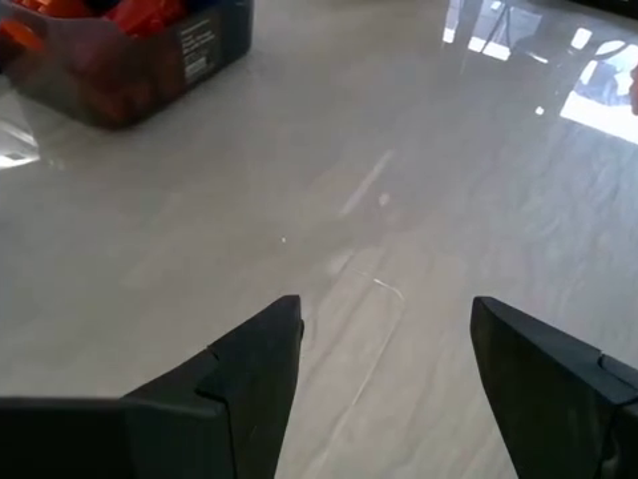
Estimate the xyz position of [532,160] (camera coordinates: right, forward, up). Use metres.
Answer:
(0.166, 0.328, 0.062)

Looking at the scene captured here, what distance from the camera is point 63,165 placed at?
291mm

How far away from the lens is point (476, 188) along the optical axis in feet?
0.995

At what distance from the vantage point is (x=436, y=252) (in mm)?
262

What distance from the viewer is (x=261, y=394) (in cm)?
7.6

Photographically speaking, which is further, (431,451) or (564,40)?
(564,40)

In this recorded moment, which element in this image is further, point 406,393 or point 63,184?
point 63,184

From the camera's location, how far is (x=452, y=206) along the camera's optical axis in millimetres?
290

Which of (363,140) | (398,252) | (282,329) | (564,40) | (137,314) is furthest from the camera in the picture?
(564,40)

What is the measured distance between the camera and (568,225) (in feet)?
0.935

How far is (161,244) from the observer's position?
253 millimetres

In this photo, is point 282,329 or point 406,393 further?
point 406,393

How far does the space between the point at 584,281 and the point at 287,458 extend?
0.201 m

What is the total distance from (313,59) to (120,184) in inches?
8.68

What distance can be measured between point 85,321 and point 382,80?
307 millimetres

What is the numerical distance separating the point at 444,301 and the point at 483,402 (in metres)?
0.057

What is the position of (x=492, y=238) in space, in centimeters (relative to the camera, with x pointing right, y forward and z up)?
(11.2, 27.3, 0.0)

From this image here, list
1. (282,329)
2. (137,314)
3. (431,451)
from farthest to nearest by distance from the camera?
(137,314) → (431,451) → (282,329)

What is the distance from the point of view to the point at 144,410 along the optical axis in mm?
43

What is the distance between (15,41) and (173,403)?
33.4 cm

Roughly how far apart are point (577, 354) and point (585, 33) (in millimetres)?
564

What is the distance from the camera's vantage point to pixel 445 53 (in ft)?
1.417

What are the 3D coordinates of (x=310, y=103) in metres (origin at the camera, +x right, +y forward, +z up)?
(-0.007, 0.359, 0.113)
